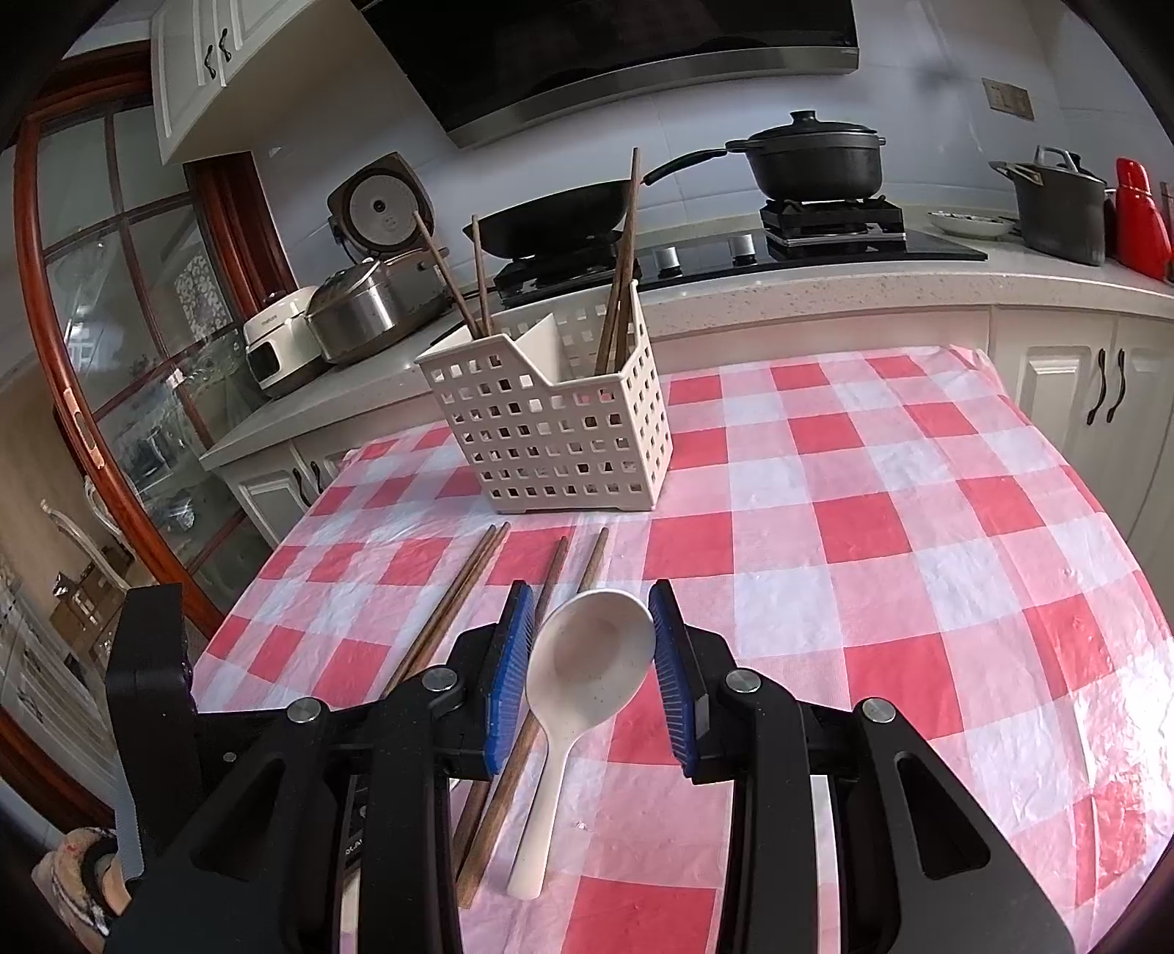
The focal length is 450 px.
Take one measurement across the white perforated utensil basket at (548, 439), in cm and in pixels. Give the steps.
Actual size ≈ 16.5 cm
Edges: (522, 306), (570, 509)
Apparent size = sqrt((570 - 522)^2 + (509 - 306)^2) = 209 px
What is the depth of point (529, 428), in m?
0.310
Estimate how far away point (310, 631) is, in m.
0.322
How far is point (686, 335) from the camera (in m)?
0.477
